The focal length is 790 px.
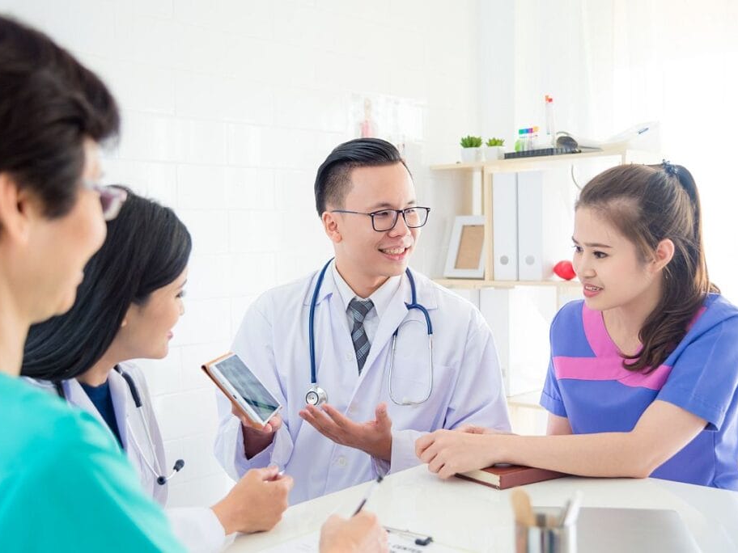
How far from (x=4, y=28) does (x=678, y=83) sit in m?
3.10

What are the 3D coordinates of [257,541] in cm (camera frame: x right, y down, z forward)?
(-18, 43, 129)

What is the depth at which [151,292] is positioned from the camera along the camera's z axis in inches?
57.5

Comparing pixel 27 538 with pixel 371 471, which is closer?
pixel 27 538

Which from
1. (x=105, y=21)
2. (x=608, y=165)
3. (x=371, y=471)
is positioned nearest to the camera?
(x=371, y=471)

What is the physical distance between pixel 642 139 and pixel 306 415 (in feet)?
6.59

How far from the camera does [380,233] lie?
215 cm

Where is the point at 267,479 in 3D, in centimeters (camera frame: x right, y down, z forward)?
(-18, 37, 143)

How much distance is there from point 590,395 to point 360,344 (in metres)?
0.62

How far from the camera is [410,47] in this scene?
361 centimetres

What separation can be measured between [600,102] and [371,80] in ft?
3.35

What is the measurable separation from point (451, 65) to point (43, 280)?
11.0ft

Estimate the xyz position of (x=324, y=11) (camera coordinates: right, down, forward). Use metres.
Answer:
(-0.18, -1.09, 3.24)

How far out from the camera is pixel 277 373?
2.17m

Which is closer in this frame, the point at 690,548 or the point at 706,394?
the point at 690,548

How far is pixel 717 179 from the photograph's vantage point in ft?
10.3

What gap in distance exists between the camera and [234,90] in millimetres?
2906

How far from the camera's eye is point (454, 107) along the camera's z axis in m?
3.82

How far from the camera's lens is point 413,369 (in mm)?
2103

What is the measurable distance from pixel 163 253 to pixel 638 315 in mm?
1110

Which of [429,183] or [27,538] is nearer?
[27,538]

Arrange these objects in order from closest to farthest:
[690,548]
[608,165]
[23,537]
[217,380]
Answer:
[23,537] → [690,548] → [217,380] → [608,165]

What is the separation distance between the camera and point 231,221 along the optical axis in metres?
2.89
